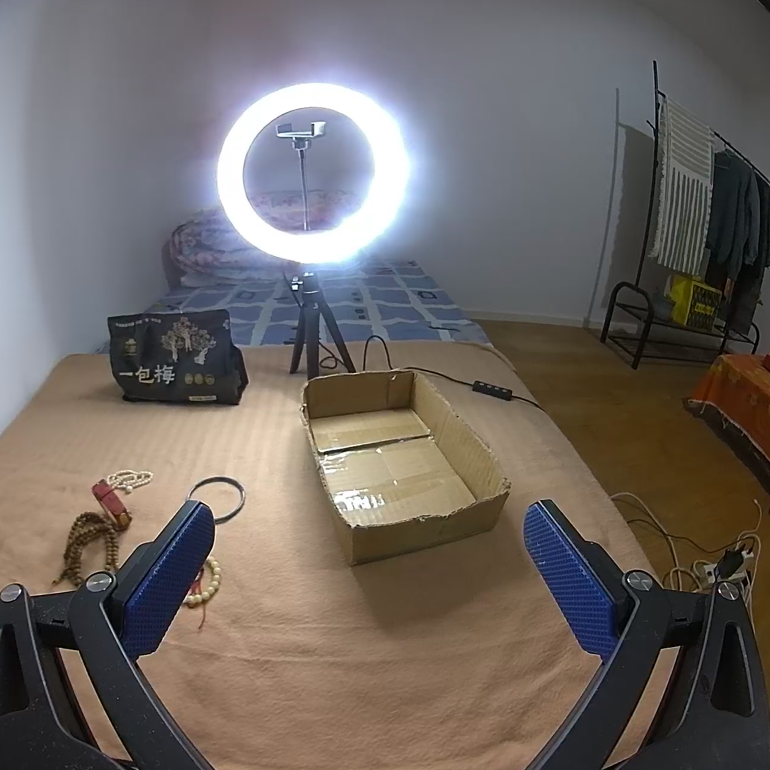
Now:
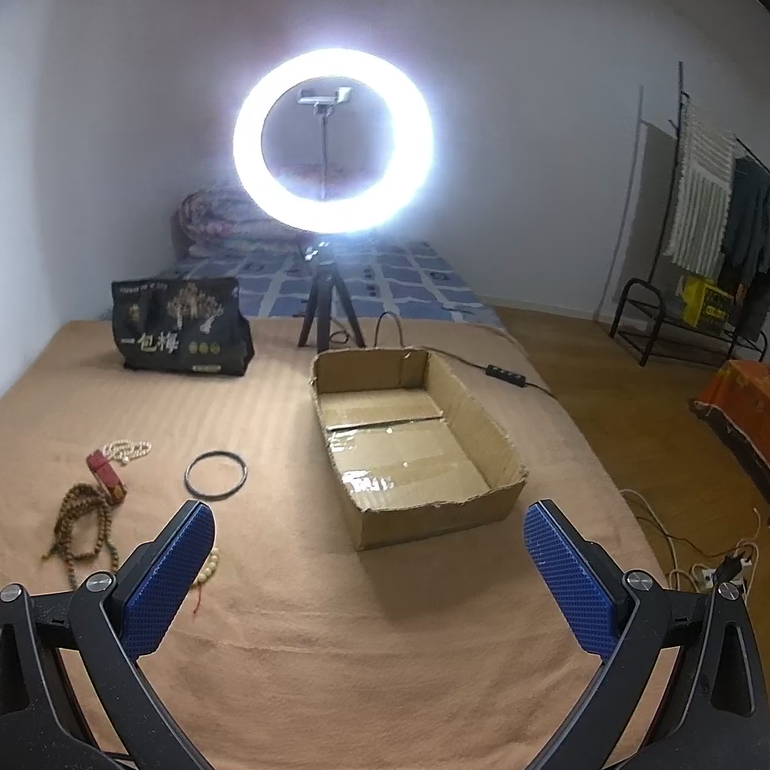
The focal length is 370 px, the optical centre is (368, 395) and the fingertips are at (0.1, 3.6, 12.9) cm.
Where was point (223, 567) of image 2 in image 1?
[225, 586]
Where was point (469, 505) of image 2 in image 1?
[454, 517]
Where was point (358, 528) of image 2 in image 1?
[349, 543]
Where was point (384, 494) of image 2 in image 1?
[374, 511]
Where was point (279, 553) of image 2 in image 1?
[276, 571]
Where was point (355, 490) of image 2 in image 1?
[348, 509]
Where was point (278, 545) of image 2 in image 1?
[275, 563]
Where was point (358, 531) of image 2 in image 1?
[349, 547]
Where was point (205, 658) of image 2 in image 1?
[211, 670]
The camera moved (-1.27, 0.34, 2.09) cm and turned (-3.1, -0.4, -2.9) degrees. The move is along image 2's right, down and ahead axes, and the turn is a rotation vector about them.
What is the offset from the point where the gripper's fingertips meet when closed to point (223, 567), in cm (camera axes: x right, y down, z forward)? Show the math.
Same point in image 1: (225, 586)
Lens distortion: too large to triangulate
Estimated depth: about 28.3 cm
Right of the camera: about -12.9 cm
Down from the camera: about 15.2 cm
Offset = (right, down, depth) - fingertips = (-12.9, 15.2, 28.3) - (0.1, 3.6, 12.9) = (-13.0, 11.6, 15.4) cm
If I closed now, would that point be between the fingertips? no
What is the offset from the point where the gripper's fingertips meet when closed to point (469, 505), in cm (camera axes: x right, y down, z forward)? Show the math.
Same point in image 1: (454, 517)
Lens distortion: too large to triangulate
Estimated depth: about 29.9 cm
Right of the camera: about 8.6 cm
Down from the camera: about 9.4 cm
Offset = (right, down, depth) - fingertips = (8.6, 9.4, 29.9) - (0.1, 3.6, 12.9) = (8.5, 5.8, 17.0) cm
If I closed now, would that point be between the fingertips? no
